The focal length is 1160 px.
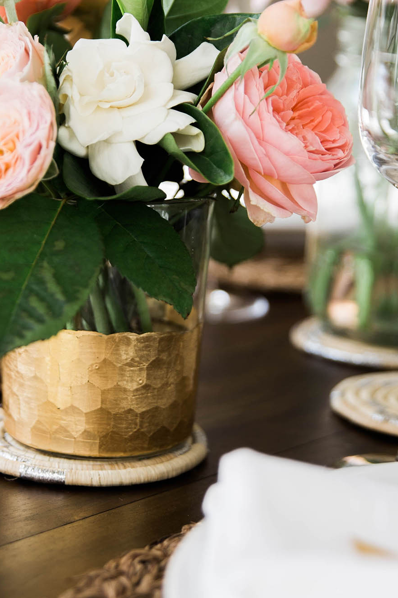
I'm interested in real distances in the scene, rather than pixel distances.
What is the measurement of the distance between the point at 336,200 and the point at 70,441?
0.42 metres

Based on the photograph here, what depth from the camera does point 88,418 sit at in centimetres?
64

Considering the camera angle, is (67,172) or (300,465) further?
(67,172)

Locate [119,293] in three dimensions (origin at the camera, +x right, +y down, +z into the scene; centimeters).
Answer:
(-4, 0, 64)

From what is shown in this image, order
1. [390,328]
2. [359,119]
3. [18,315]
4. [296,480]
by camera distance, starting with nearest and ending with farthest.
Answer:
[296,480] → [18,315] → [359,119] → [390,328]

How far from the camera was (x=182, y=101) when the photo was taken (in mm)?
595

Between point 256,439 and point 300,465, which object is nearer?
point 300,465

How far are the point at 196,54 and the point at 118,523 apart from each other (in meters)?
0.25

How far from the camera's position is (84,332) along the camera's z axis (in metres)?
0.63

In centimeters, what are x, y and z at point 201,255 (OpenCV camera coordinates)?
(0, -3, 67)

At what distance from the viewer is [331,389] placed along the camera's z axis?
86cm

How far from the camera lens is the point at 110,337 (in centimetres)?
63

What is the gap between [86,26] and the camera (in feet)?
2.31

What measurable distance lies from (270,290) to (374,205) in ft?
0.63

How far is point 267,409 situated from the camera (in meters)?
0.81

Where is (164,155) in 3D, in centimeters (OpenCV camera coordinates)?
(-2, -8, 63)

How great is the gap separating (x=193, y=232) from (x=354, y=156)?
315 mm

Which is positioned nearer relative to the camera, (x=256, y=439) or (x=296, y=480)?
(x=296, y=480)

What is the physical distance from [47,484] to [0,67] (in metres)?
0.23

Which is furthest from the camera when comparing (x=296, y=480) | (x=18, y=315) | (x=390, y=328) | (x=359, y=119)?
(x=390, y=328)

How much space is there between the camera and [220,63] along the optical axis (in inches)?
24.5

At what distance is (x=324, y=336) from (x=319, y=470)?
533 mm

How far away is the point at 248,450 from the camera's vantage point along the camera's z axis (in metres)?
0.44
